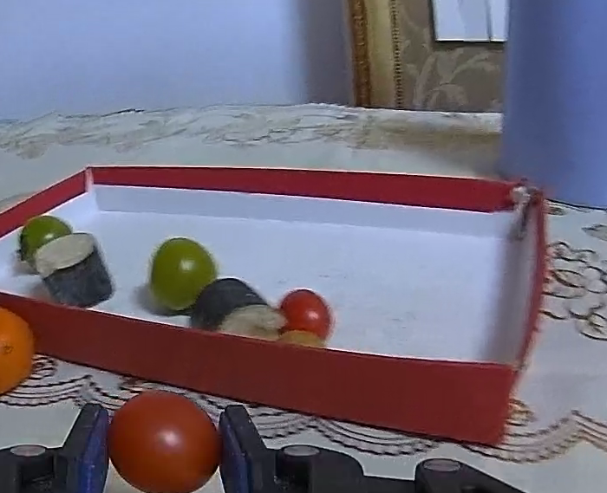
Prompt: Camera distance of the red tomato at (164, 443) (centimeters)?
Response: 12 centimetres from the camera.

Prompt: How far does the camera sit from the tray at (257, 373) (centimeters)?
Response: Around 25 centimetres.

Prompt: Estimate, in the real 3D scene, the distance from the tray at (257, 373) to the red tomato at (164, 443). [centimeters]
Response: It comes to 12 centimetres.

Prompt: What's the length of the vector from the spot at (407, 48) to the spot at (347, 20) (centimeters)?
Response: It's about 10 centimetres.

Prompt: Ranking the spot at (347, 20) and the spot at (194, 216) by distance from the camera, which comes out farther?
Response: The spot at (347, 20) is farther.

Prompt: Who is nearer to the camera, the spot at (233, 225) or the spot at (155, 29)?
Response: Pretty sure it's the spot at (233, 225).

Prompt: Need to know if the spot at (208, 454) is further from the camera than the spot at (407, 48). Yes or no?
Response: No.

